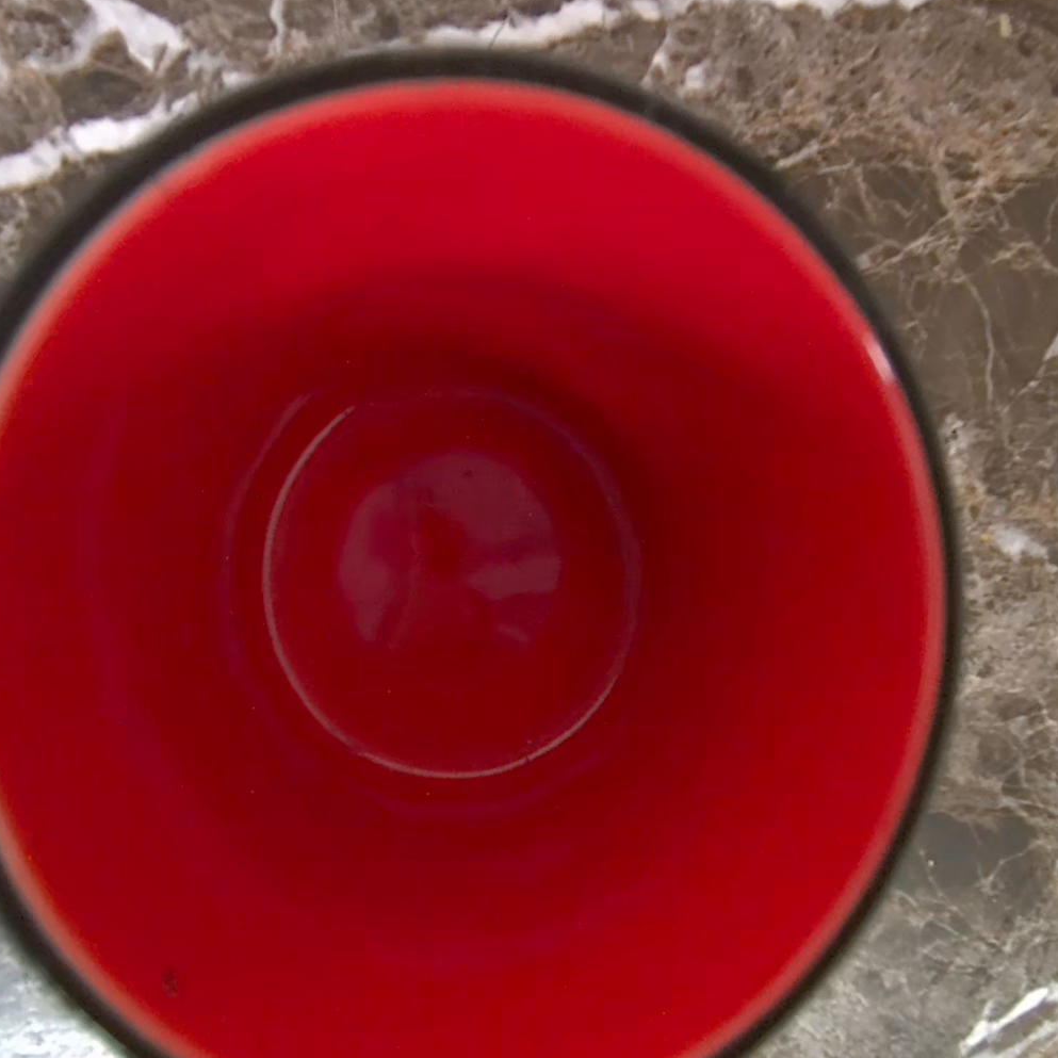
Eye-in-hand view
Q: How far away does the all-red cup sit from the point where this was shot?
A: 13.6 centimeters.
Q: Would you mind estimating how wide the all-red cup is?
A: 8.6 centimeters.
